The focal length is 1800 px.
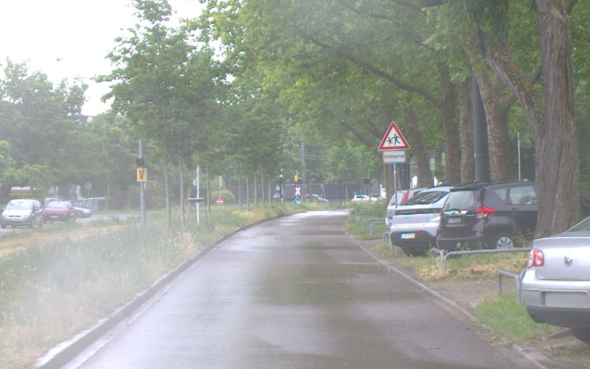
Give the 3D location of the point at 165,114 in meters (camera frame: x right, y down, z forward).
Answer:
(-3.40, -1.81, 47.44)

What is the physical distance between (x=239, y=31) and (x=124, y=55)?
11.8 m

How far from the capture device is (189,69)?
158 ft

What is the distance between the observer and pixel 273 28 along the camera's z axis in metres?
56.7

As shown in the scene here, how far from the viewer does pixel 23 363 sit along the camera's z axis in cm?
1386

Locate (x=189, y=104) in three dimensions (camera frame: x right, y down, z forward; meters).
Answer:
(-2.80, -2.13, 48.19)

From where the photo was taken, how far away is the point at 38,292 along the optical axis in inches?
840

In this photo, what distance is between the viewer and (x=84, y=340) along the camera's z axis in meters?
17.5

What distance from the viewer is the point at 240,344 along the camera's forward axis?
18.4 meters

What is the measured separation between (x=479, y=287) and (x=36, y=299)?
30.2 ft

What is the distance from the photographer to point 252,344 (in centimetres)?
1826

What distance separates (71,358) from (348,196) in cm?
3156

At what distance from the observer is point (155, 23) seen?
4847 cm

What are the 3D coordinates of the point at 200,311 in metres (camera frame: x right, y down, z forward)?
(-1.23, 1.63, 23.44)

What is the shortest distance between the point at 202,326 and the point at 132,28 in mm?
28751

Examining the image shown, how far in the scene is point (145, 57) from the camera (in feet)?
159

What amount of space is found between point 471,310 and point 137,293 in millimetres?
4286

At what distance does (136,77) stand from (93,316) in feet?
95.8
